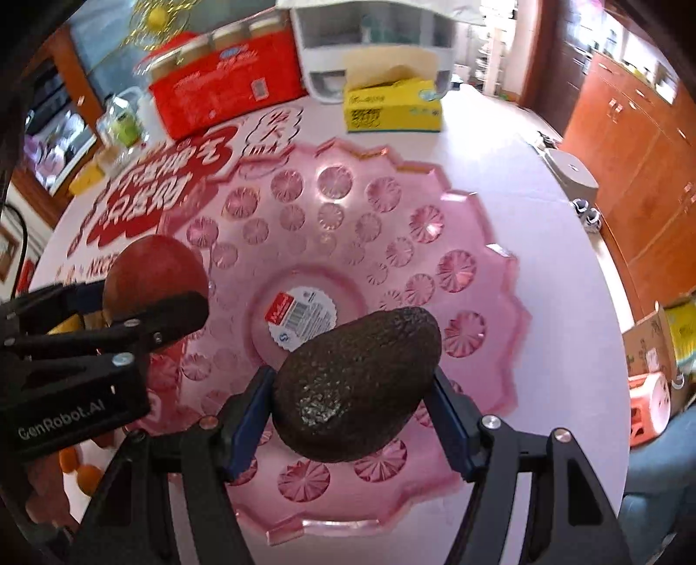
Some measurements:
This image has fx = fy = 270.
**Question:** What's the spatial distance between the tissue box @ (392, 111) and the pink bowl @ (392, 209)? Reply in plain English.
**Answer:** Around 19.3 cm, point to point.

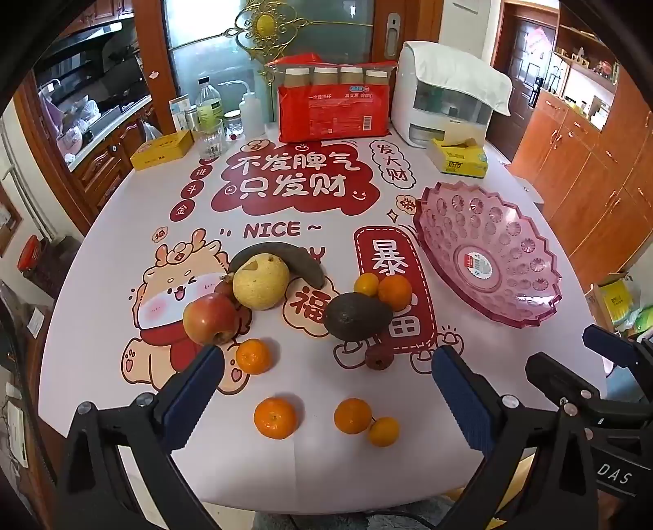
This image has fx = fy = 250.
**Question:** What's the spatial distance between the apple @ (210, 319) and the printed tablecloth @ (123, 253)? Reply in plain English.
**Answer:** Around 30.6 cm, point to point.

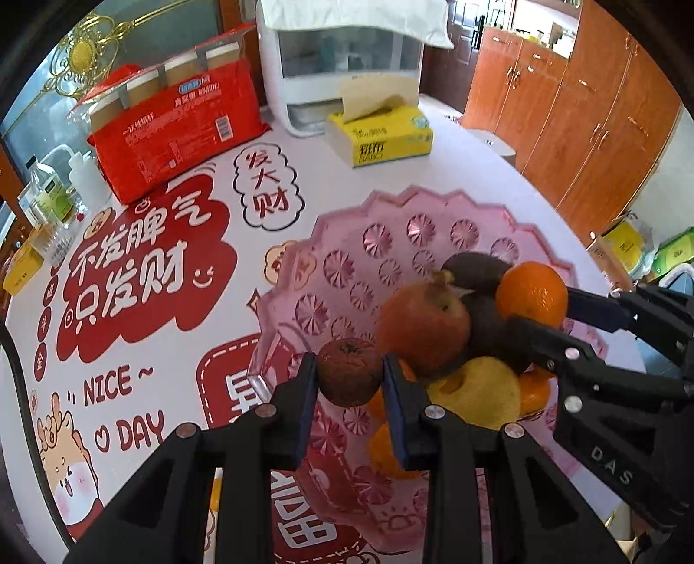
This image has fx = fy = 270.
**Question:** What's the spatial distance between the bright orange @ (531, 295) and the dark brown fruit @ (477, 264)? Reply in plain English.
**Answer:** Around 8.6 cm, point to point.

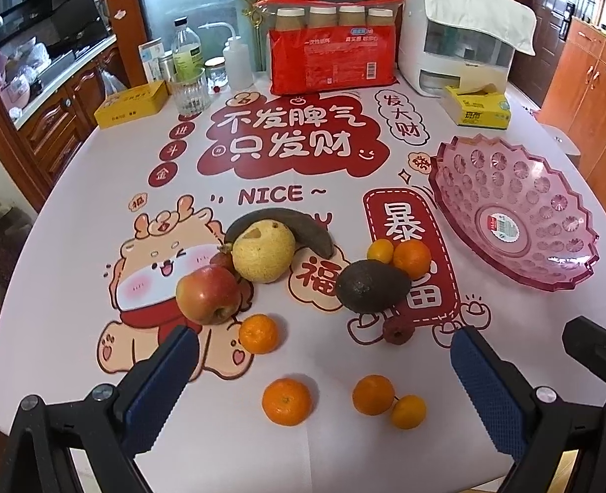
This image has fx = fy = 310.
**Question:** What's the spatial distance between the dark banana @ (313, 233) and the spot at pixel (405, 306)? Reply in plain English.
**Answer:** Around 13.5 cm, point to point.

